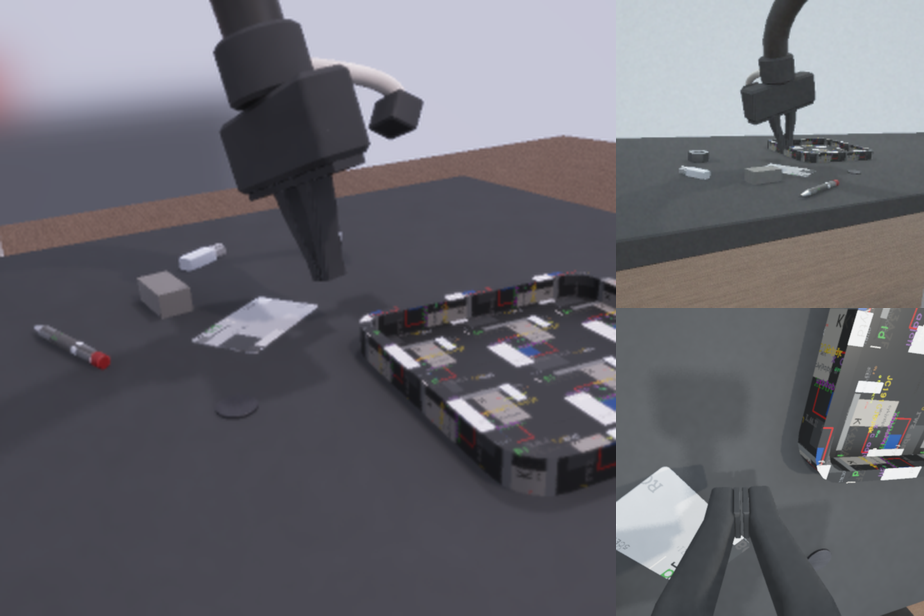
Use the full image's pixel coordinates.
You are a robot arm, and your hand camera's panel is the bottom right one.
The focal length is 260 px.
- the tray at pixel (910, 394) further from lens than the coin at pixel (819, 558)
(A) Yes
(B) No
- (B) No
- the card at pixel (656, 522) further from lens than the point at (831, 517)
(A) Yes
(B) No
- (B) No
- the point at (695, 427) further from lens than the point at (913, 368)
(A) No
(B) Yes
- (A) No
- the point at (621, 314) further from lens than the point at (711, 407)
(A) Yes
(B) No
- (B) No
